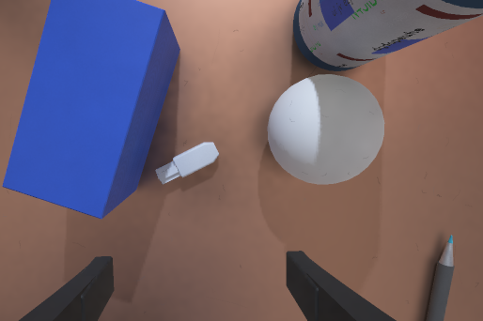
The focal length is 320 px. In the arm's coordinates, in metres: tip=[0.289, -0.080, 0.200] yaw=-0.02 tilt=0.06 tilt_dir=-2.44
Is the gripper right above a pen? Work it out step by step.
Pen: pixel (440, 296)
Spot straight below the gripper: (205, 205)
Gap right in the image ≈ 0.171 m
Gap up in the image ≈ -0.068 m
Image right, in the arm's axes = (cos(yaw), sin(yaw)) = (cos(-0.02), sin(-0.02)) = (1.000, -0.020)
Image up, in the arm's axes = (-sin(yaw), cos(yaw)) = (0.020, 1.000)
Move = gap right × image right + gap up × image up = 0.171 × (1.000, -0.020) + (-0.068) × (0.020, 1.000) = (0.170, -0.071) m
New position = tip + move = (0.289, -0.080) + (0.170, -0.071) = (0.459, -0.151) m
Distance to move = √(0.170² + (-0.071)²) = 0.184 m
Lined up (within 0.02 m)? 0.184 ≥ 0.02, so no
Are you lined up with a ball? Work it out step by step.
Ball: pixel (325, 129)
Spot straight below the gripper: (205, 205)
Gap right in the image ≈ 0.065 m
Gap up in the image ≈ 0.056 m
Image right, in the arm's axes = (cos(yaw), sin(yaw)) = (cos(-0.02), sin(-0.02)) = (1.000, -0.020)
Image up, in the arm's axes = (-sin(yaw), cos(yaw)) = (0.020, 1.000)
Move = gap right × image right + gap up × image up = 0.065 × (1.000, -0.020) + 0.056 × (0.020, 1.000) = (0.066, 0.055) m
New position = tip + move = (0.289, -0.080) + (0.066, 0.055) = (0.355, -0.025) m
Distance to move = √(0.066² + 0.055²) = 0.086 m
Lined up (within 0.02 m)? 0.086 ≥ 0.02, so no
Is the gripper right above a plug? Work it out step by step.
Plug: pixel (188, 162)
Spot straight below the gripper: (205, 205)
Gap right in the image ≈ -0.011 m
Gap up in the image ≈ 0.034 m
Image right, in the arm's axes = (cos(yaw), sin(yaw)) = (cos(-0.02), sin(-0.02)) = (1.000, -0.020)
Image up, in the arm's axes = (-sin(yaw), cos(yaw)) = (0.020, 1.000)
Move = gap right × image right + gap up × image up = -0.011 × (1.000, -0.020) + 0.034 × (0.020, 1.000) = (-0.010, 0.034) m
New position = tip + move = (0.289, -0.080) + (-0.010, 0.034) = (0.279, -0.046) m
Distance to move = √((-0.010)² + 0.034²) = 0.035 m
Lined up (within 0.02 m)? 0.035 ≥ 0.02, so no
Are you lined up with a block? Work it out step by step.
Block: pixel (92, 99)
Spot straight below the gripper: (205, 205)
Gap right in the image ≈ -0.051 m
Gap up in the image ≈ 0.072 m
Image right, in the arm's axes = (cos(yaw), sin(yaw)) = (cos(-0.02), sin(-0.02)) = (1.000, -0.020)
Image up, in the arm's axes = (-sin(yaw), cos(yaw)) = (0.020, 1.000)
Move = gap right × image right + gap up × image up = -0.051 × (1.000, -0.020) + 0.072 × (0.020, 1.000) = (-0.050, 0.073) m
New position = tip + move = (0.289, -0.080) + (-0.050, 0.073) = (0.239, -0.007) m
Distance to move = √((-0.050)² + 0.073²) = 0.088 m
Lined up (within 0.02 m)? 0.088 ≥ 0.02, so no
